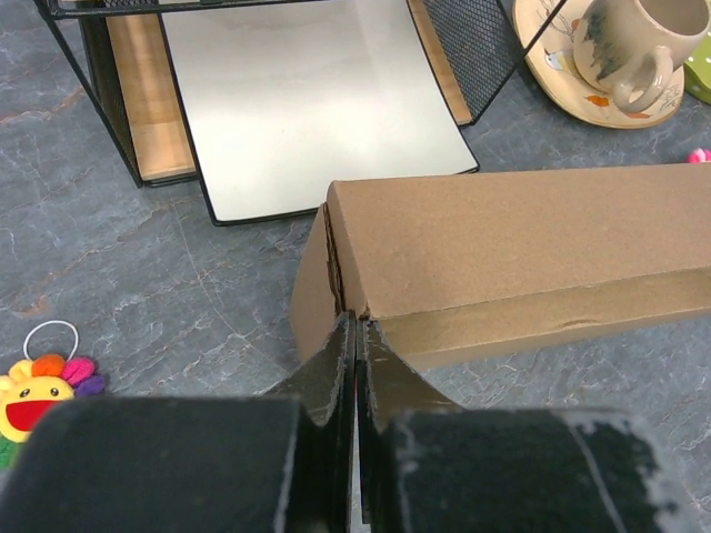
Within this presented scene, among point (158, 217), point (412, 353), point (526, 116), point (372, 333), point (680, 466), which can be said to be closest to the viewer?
point (372, 333)

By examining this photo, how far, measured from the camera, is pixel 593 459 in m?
0.032

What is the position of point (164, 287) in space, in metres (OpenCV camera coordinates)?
(-0.142, 0.014, 0.314)

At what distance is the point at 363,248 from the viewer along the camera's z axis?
0.489ft

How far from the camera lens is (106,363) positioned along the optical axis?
0.292m

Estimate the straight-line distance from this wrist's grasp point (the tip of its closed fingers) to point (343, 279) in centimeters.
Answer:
1.8

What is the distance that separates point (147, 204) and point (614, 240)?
12.13 inches

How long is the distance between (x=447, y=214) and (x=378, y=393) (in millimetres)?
97

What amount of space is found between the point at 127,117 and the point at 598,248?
33.3 centimetres

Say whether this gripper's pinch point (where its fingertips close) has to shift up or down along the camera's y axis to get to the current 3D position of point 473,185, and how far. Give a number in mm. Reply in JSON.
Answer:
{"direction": "up", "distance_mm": 51}

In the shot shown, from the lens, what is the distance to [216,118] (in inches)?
12.89

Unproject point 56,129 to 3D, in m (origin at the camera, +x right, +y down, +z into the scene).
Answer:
(-0.234, -0.106, 0.330)

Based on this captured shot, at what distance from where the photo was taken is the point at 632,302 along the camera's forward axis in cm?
17.8

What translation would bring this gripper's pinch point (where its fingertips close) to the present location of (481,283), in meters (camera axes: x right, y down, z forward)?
(0.043, -0.013, 0.002)

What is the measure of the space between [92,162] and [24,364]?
0.499 ft

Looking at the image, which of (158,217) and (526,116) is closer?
(158,217)

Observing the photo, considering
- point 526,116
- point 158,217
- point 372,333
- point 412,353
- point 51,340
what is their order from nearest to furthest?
point 372,333 → point 412,353 → point 51,340 → point 158,217 → point 526,116

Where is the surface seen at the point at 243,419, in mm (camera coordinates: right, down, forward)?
(-9, 12, 34)

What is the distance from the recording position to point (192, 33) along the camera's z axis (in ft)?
1.124

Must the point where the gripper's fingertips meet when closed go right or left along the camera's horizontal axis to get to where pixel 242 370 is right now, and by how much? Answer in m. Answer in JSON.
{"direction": "left", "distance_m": 0.083}

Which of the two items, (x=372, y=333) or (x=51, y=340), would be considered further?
(x=51, y=340)

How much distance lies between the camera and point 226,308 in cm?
31.9

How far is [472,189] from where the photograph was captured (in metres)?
0.173

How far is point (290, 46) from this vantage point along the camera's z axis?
36.7cm

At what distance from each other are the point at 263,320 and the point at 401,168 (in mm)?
160

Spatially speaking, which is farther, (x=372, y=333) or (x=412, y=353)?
(x=412, y=353)

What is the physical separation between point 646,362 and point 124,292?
1.411ft
